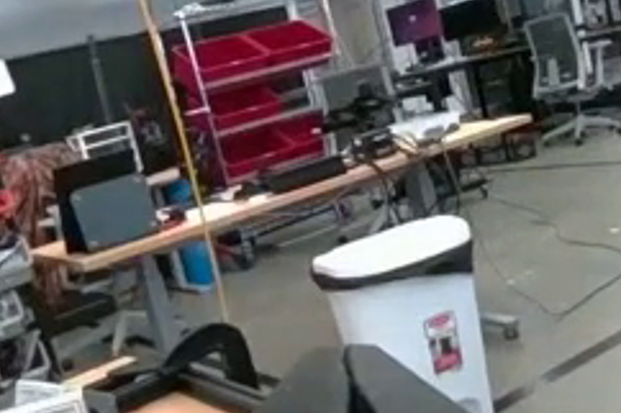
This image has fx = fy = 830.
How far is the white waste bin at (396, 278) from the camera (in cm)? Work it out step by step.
Physical size ≈ 38.0 cm
Edge pixels: (343, 337), (478, 320)
Apparent size = sqrt((478 - 343)^2 + (337 - 320)^2) = 136 px
Depth = focal length * physical size / apparent size = 830 * 38.0 / 136 = 231.9 cm
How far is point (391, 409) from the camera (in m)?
0.084
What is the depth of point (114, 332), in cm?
413.5
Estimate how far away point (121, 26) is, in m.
5.319
